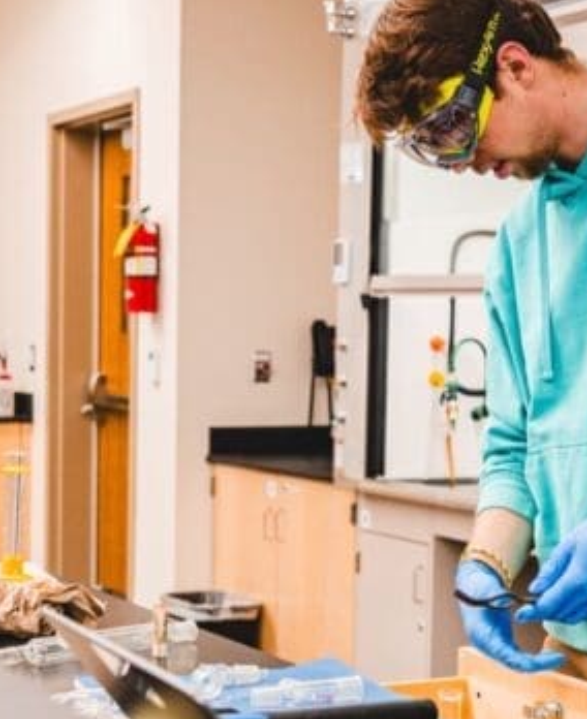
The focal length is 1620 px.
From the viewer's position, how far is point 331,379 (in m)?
5.56

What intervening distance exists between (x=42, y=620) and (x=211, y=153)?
3336mm

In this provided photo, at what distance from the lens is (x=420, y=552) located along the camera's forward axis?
408cm

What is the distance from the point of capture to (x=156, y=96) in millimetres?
5545

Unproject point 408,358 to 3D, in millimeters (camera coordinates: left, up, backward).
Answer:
(-318, 3, -4493)

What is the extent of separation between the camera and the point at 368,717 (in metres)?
1.64

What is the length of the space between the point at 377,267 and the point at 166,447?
1315 millimetres

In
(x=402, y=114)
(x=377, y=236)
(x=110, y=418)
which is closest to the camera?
(x=402, y=114)

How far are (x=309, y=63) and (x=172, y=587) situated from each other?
5.98ft

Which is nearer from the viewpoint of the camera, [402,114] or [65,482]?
[402,114]

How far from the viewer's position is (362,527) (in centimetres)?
436

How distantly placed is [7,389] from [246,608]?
206cm

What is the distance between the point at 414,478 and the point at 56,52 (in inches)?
108

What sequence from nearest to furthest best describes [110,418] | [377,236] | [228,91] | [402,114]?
[402,114], [377,236], [228,91], [110,418]

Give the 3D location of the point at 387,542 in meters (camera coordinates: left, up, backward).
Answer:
(-0.25, -0.48, -4.24)

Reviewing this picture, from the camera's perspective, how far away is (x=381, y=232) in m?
4.40

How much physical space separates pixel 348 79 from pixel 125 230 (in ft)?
6.21

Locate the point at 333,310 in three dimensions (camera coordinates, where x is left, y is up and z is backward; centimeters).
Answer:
(-14, 17, -564)

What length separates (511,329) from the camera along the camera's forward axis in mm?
2048

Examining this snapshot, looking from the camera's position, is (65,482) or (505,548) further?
(65,482)

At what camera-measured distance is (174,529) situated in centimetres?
536

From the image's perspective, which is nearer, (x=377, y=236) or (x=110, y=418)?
(x=377, y=236)

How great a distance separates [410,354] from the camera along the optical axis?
449cm
